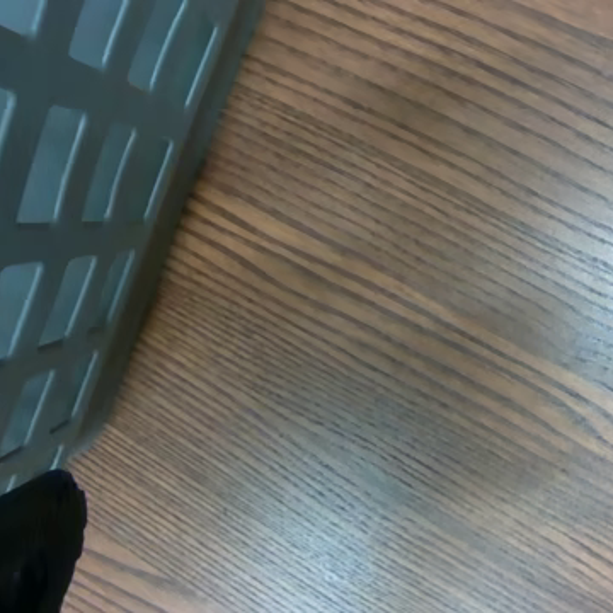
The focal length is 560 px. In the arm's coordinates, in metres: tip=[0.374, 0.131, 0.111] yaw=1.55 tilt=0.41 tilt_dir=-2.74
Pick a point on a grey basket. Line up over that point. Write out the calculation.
Grey basket: pixel (24, 109)
Spot straight below the gripper: (430, 370)
Offset right in the picture: about -0.083 m
Offset up in the picture: about 0.075 m
Picture right, in the arm's axes = (cos(yaw), sin(yaw)) = (cos(1.55), sin(1.55)) = (0.021, 1.000)
Picture up, in the arm's axes = (-sin(yaw), cos(yaw)) = (-1.000, 0.021)
Move = offset right * picture right + offset up * picture up = -0.083 * (0.021, 1.000) + 0.075 * (-1.000, 0.021) = (-0.077, -0.081) m
Goal = tip + move = (0.374, 0.131) + (-0.077, -0.081) = (0.297, 0.050) m
Distance to move = sqrt((-0.077)^2 + (-0.081)^2) = 0.112 m
Lined up before moving (within 0.02 m)? 0.112 >= 0.02, so no
